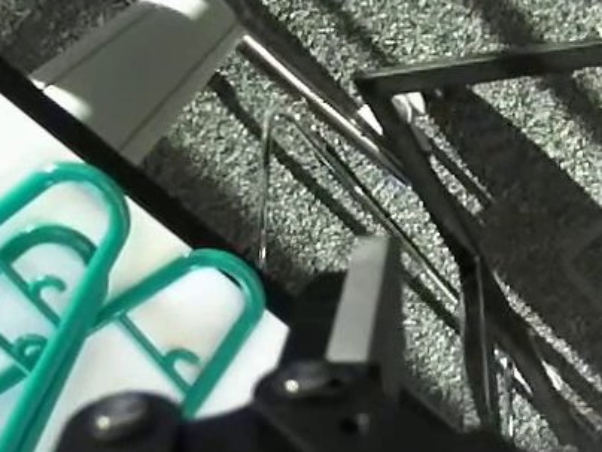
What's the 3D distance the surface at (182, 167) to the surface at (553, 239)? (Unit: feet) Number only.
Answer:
1.5
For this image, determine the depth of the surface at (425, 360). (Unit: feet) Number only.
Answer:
4.3
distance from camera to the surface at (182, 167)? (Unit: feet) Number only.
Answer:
4.1
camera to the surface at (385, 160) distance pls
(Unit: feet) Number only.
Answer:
3.6
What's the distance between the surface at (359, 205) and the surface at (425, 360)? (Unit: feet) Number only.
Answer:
0.8
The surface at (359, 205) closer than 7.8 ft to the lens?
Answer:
Yes
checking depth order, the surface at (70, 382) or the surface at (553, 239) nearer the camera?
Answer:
surface at (70, 382)
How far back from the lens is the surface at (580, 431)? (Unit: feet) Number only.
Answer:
4.4
